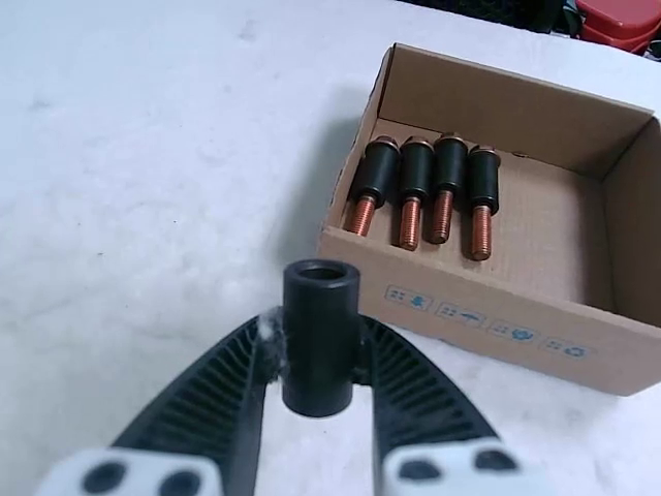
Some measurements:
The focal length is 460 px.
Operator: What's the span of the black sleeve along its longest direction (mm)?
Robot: 42
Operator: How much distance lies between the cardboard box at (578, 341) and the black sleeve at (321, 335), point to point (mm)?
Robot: 111
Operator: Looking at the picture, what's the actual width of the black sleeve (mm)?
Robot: 21
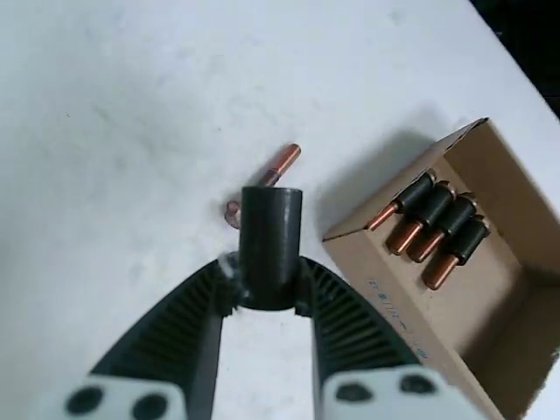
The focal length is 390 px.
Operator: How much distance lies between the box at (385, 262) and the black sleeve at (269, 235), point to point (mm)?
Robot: 115
